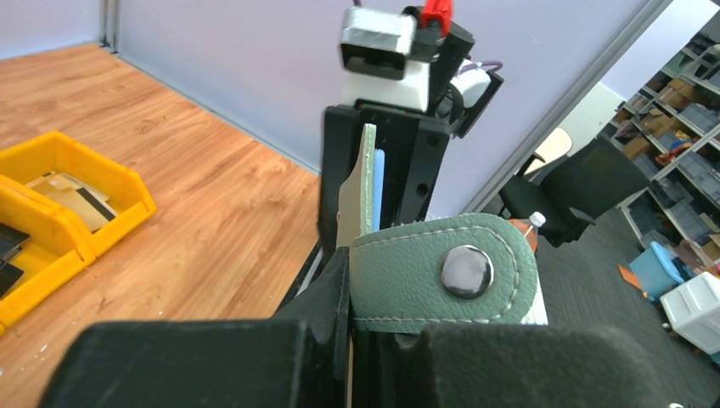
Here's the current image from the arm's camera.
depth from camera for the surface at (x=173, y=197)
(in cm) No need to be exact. 66 cm
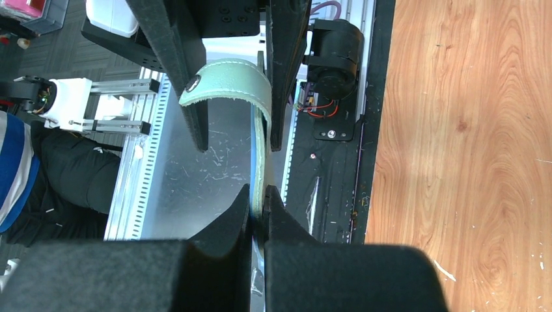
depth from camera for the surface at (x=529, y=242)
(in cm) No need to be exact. 35 cm
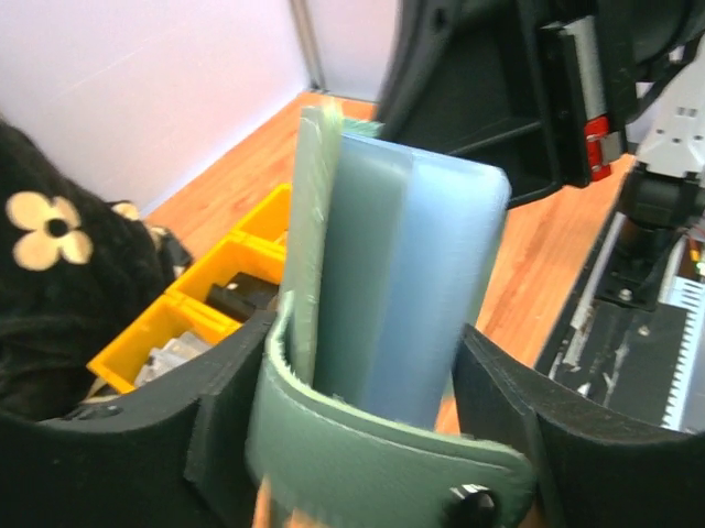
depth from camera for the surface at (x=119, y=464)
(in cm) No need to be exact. 5 cm
